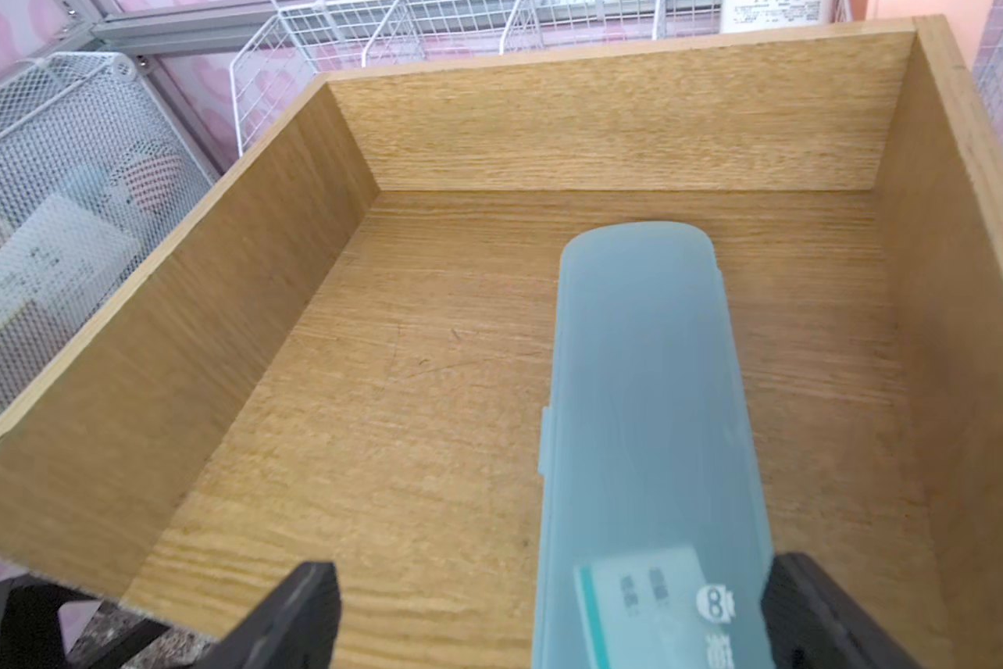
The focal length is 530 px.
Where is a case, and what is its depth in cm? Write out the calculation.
Location: (651, 431)
Endpoints: (544, 490), (762, 490)
Apparent size = 762 − 544 = 218 px
Actual size ≈ 7.4 cm
Depth = focal length × actual size ÷ apparent size = 530 × 7.4 ÷ 218 = 18.0 cm
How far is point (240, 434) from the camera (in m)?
0.26
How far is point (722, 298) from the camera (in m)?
0.23
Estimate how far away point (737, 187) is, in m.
0.29
